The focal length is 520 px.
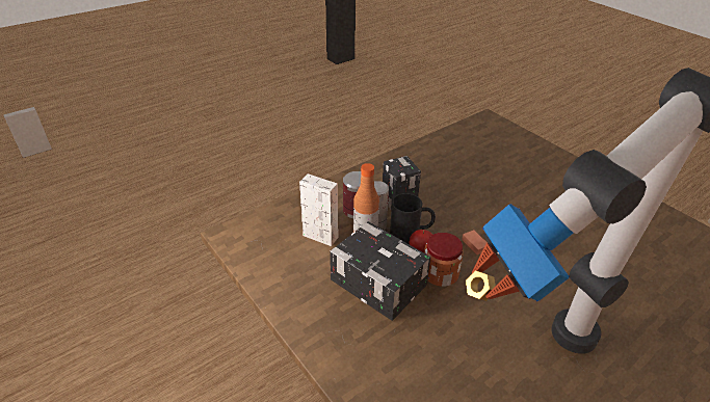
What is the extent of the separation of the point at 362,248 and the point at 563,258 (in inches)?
20.34

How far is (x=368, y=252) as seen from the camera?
1.16m

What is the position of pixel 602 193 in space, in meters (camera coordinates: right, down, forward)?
(0.324, -0.009, 0.673)

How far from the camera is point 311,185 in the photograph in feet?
3.99

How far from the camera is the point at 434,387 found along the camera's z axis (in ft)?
3.33

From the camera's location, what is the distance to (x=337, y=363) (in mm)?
1057

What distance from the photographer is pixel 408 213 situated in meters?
1.26

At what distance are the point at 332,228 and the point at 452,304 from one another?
338mm

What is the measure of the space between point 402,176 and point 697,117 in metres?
0.70

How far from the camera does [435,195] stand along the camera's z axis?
1.47m

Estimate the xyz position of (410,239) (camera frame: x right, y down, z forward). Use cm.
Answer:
(13.6, 9.4, 127.8)

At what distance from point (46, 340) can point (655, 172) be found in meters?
2.13

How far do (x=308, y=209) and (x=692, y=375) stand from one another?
887 mm

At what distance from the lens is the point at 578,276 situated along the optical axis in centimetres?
99.5

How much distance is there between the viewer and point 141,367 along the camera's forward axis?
6.416 ft

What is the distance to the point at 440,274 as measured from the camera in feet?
3.88

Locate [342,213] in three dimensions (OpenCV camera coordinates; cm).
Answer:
(-3.3, 3.4, 140.8)

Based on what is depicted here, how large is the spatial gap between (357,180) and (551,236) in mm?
680
